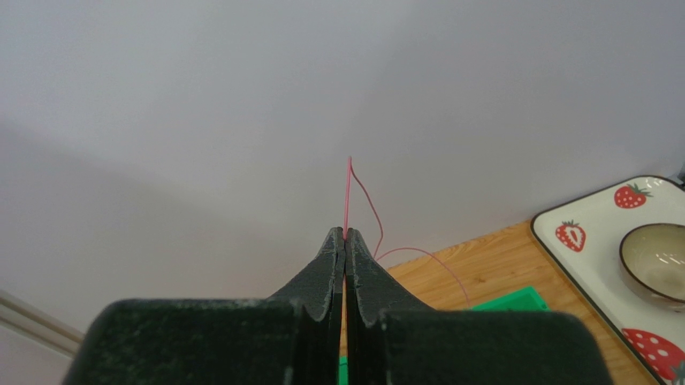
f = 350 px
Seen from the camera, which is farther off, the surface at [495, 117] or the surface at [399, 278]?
The surface at [399, 278].
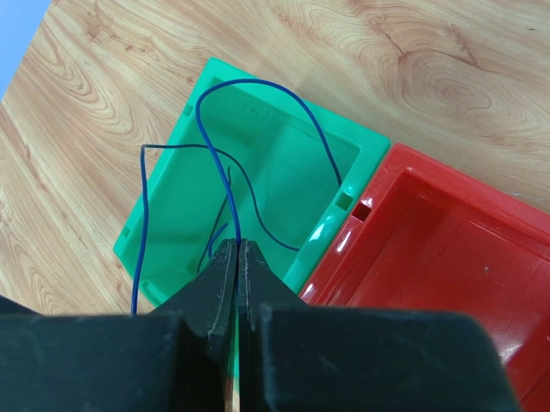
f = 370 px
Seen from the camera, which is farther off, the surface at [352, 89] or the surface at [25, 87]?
The surface at [25, 87].
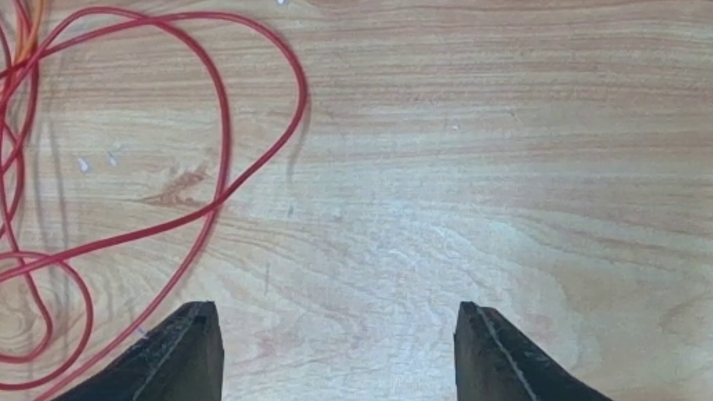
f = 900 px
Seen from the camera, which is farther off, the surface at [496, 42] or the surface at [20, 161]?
The surface at [20, 161].
